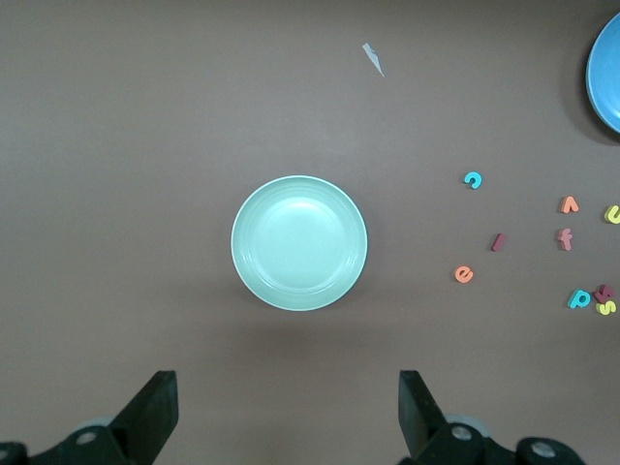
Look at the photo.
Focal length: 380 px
Up/down to aim the jaws at the green plate @ [297, 241] (camera frame): up
